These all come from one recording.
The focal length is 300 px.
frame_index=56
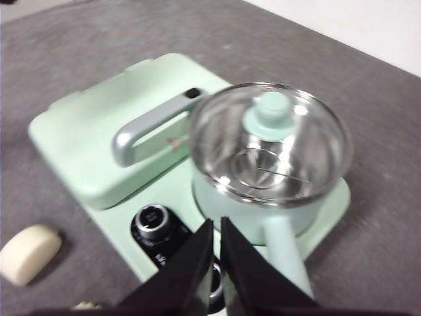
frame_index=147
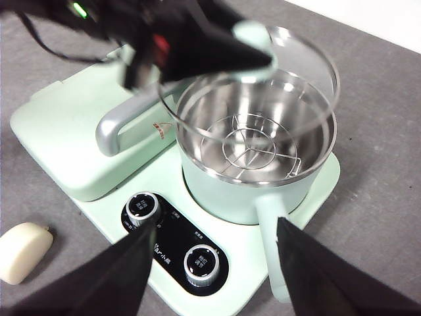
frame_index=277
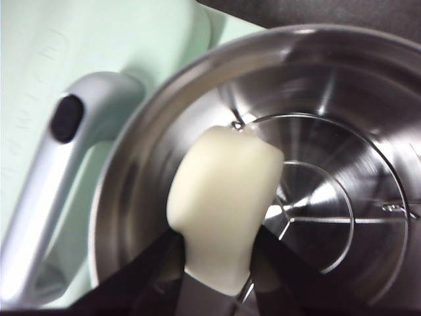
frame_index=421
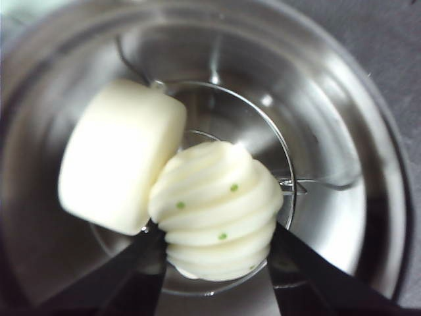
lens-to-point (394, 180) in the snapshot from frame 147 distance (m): 0.417
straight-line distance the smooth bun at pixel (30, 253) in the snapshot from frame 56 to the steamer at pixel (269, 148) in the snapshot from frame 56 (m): 0.282
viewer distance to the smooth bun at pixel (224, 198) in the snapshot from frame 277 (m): 0.102
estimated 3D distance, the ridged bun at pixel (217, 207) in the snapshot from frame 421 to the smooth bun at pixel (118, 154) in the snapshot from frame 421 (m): 0.042
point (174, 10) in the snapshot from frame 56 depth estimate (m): 0.777
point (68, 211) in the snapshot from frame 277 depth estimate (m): 0.171
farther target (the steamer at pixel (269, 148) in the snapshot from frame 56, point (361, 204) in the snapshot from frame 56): point (361, 204) in the snapshot from frame 56
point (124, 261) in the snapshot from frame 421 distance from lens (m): 0.087
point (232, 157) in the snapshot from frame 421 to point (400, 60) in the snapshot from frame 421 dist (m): 0.180
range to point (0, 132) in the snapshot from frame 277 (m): 0.197
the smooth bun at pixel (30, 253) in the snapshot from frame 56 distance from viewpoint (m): 0.324
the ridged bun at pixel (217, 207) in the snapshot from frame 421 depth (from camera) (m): 0.106
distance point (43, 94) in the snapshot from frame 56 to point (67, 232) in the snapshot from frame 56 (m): 0.297
